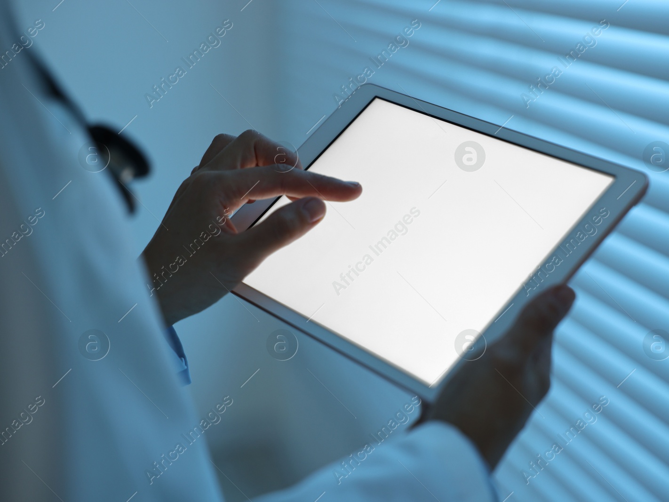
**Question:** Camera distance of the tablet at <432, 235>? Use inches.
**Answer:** 17.7

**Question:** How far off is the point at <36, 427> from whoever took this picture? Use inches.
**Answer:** 12.1

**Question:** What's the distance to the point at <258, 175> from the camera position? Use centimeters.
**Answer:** 50.6

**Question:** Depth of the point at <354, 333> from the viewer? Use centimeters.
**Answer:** 44.3

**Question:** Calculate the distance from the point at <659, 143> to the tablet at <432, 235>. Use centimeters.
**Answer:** 19.0

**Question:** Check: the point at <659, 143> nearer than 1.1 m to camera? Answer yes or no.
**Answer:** Yes

